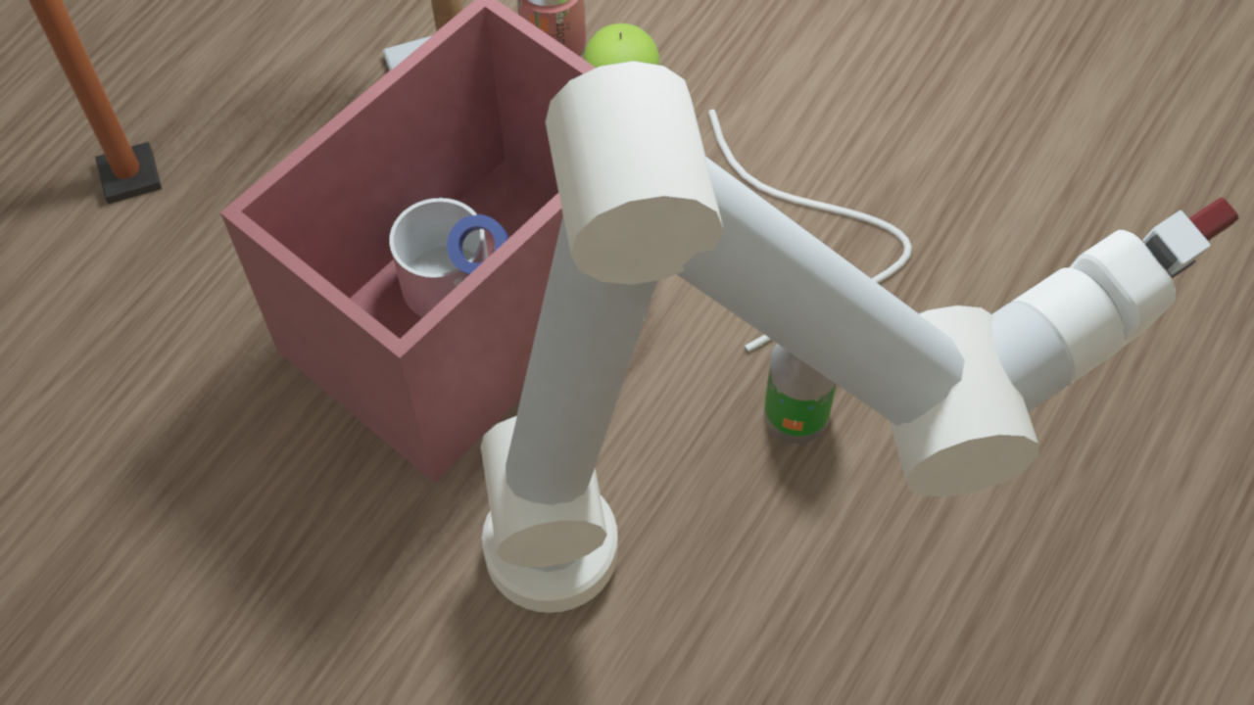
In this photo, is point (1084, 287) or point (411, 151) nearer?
point (1084, 287)

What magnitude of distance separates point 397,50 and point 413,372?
1.629ft

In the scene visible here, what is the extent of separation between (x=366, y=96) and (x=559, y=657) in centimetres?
48.4

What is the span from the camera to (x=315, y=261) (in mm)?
1388

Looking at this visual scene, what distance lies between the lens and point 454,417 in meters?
1.33

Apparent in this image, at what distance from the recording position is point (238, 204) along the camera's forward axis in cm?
126.1

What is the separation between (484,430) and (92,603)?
356 mm

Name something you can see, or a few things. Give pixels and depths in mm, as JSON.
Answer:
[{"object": "bottle", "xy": [796, 399], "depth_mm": 1325}]

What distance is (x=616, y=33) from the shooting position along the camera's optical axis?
5.045 ft

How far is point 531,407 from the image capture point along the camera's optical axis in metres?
1.10

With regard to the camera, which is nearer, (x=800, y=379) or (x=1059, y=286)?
(x=1059, y=286)

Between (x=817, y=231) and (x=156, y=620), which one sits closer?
(x=156, y=620)

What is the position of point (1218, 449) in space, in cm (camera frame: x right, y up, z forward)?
(51.1, -8.4, 138.7)

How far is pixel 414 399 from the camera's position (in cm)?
125.3

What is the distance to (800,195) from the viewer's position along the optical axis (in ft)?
5.00

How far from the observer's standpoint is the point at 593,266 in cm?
89.2

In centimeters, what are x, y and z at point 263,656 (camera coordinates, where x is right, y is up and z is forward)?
(-29.7, -24.8, 130.7)

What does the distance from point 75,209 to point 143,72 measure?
170 millimetres
